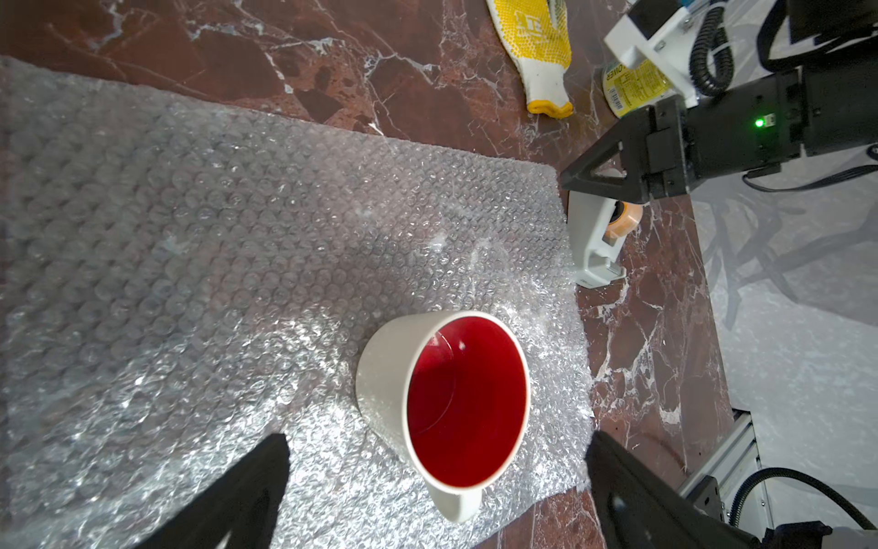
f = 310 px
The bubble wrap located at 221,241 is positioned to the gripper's left.
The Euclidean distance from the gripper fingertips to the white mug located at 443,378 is 0.14 m.
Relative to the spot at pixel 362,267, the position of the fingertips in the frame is lower.
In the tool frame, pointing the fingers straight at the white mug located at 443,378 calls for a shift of 0.01 m to the right and 0.09 m down.
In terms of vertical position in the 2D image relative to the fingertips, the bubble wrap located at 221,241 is further up.
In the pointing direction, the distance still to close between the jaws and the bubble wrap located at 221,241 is 0.11 m.
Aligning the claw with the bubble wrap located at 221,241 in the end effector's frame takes 0.13 m to the left and 0.02 m up.
